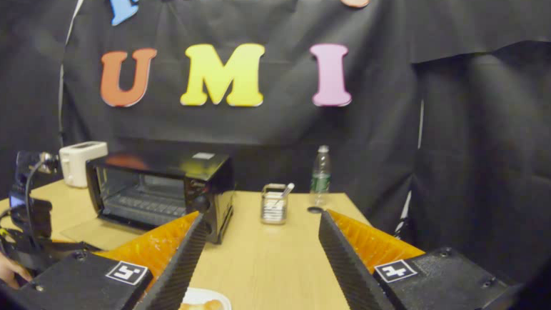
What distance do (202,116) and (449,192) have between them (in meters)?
1.061

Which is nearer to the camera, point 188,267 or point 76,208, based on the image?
point 188,267

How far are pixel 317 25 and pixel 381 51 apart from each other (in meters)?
0.324

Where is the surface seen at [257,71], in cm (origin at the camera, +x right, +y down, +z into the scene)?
(-7.4, -39.2, 89.7)

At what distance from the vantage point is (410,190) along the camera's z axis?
914 millimetres

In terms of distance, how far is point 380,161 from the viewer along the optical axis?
0.927 m

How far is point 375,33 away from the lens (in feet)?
2.804

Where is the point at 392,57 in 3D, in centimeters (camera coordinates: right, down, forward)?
(55.3, -48.3, 86.4)

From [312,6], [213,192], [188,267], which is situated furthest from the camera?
[312,6]

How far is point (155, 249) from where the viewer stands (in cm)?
10.1

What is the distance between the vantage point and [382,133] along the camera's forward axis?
2.989 ft

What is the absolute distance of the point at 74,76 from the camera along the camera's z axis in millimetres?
829

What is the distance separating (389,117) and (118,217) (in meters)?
1.054

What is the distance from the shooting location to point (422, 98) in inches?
33.51

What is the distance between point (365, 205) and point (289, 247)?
1.934 ft

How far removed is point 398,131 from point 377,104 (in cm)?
16.4

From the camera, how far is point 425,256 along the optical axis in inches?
3.18

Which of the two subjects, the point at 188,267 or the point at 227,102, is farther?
the point at 227,102

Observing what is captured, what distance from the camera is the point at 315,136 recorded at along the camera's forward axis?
93.5cm

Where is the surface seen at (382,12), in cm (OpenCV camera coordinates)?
(55.9, -77.1, 83.5)

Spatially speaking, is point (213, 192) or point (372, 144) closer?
point (213, 192)

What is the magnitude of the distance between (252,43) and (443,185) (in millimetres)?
1036

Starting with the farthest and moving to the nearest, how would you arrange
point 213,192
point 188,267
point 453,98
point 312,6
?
1. point 312,6
2. point 453,98
3. point 213,192
4. point 188,267
